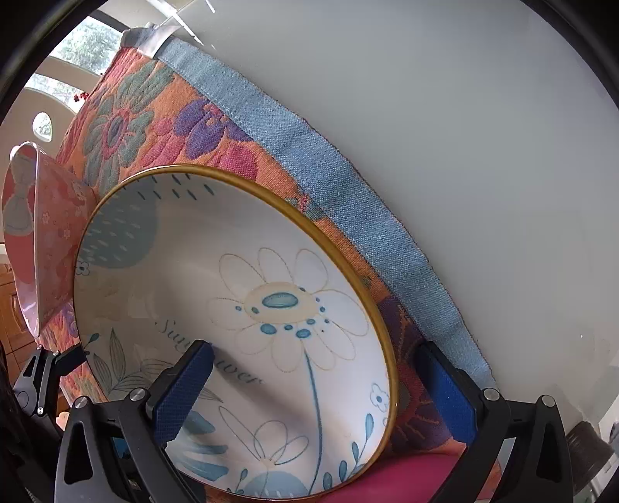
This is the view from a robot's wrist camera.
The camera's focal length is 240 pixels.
The distance between the lens and the spot at column 219, row 121 is 100 millimetres.
The distance between the lens and the white tabletop seen at column 483, row 154 is 84 millimetres.
The spot at column 467, row 240 lies at roughly 93 millimetres from the camera.
Measured from the camera, the spot at column 459, row 393 is 64 millimetres away.
